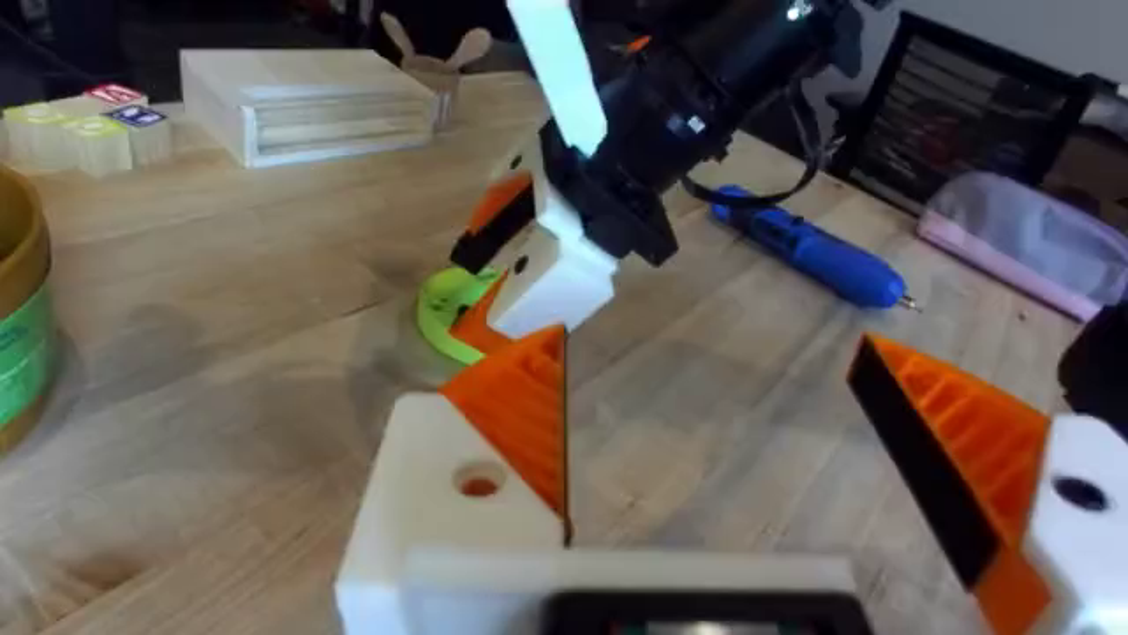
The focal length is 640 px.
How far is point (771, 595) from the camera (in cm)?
8.3
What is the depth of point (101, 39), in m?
1.272
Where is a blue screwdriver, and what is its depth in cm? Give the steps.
Position in the image: (820, 254)
Edge pixels: (806, 275), (828, 234)
Size in pixels = sqrt((828 - 806)**2 + (275 - 234)**2) = 47 px
True size ~ 4.3 cm
Depth = focal length * true size / size in pixels = 640 * 4.3 / 47 = 58.6 cm
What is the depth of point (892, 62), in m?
1.648
